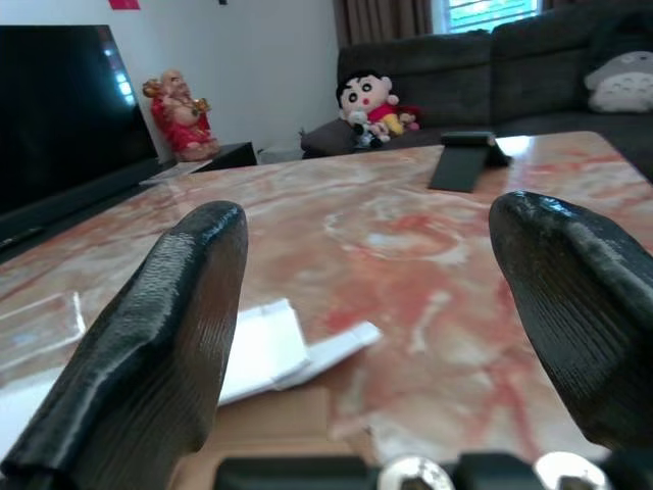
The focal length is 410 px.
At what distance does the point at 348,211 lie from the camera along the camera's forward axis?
52.8 cm

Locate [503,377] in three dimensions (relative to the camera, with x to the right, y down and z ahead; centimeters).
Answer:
(10.4, 8.0, 24.0)

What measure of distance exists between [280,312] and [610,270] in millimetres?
250

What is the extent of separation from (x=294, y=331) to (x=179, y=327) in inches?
8.48

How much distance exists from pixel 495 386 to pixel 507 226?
0.178 metres

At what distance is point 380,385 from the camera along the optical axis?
0.253 m

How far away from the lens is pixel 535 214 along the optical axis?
0.261 feet

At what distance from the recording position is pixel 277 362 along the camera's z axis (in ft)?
0.822

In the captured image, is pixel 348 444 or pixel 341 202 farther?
pixel 341 202

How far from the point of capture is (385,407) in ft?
0.779

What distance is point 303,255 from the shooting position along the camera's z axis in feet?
1.440

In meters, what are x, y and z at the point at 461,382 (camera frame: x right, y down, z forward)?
(0.080, 0.084, 0.242)

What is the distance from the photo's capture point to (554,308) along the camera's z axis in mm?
75

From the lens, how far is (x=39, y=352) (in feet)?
1.204

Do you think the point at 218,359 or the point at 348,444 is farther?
the point at 348,444

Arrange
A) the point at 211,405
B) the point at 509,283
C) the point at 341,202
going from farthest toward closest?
the point at 341,202 > the point at 509,283 > the point at 211,405

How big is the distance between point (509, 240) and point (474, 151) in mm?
470

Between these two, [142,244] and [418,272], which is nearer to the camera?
[418,272]

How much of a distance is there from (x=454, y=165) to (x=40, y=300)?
524 millimetres

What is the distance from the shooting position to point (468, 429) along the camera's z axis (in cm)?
21.3

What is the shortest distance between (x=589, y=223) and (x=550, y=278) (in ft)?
0.038

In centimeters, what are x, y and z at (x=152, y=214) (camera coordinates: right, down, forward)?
(-29.6, -4.4, 70.9)

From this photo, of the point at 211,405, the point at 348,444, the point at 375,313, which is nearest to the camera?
the point at 211,405
